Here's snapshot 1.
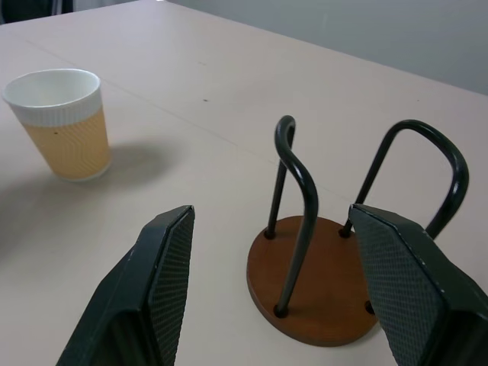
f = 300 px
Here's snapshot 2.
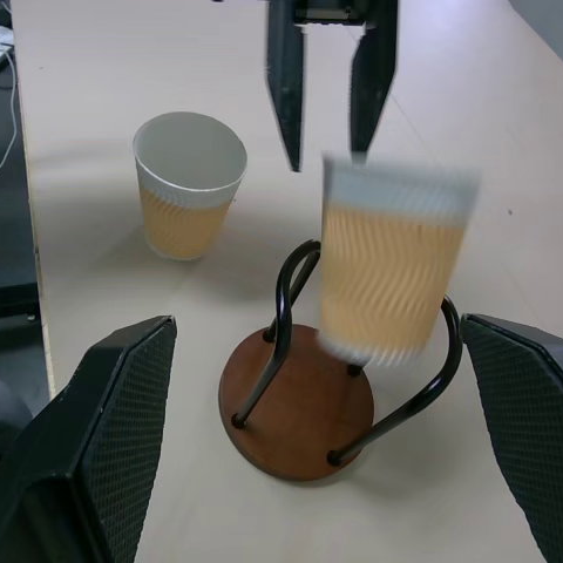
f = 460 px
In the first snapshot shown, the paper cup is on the left.
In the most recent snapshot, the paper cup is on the left.
